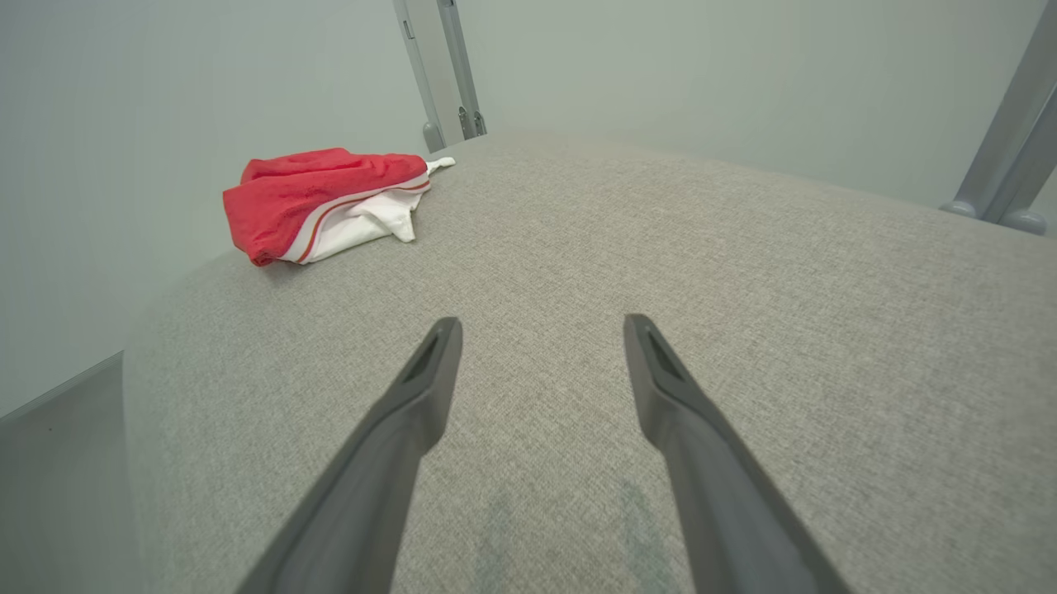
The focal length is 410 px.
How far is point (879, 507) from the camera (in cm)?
12.7
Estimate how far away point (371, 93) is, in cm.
87.6
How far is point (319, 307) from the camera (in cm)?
27.8
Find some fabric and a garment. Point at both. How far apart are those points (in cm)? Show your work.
Fabric: pixel (849, 306), depth ≈ 19.3 cm
Garment: pixel (306, 207), depth ≈ 31.2 cm
Gap in the image plane ≈ 33.5 cm
Depth gap = 31.2 − 19.3 = 11.9 cm
Total distance = √(gap in the image plane² + depth gap²) = √(33.5² + 11.9²) = 35.6 cm
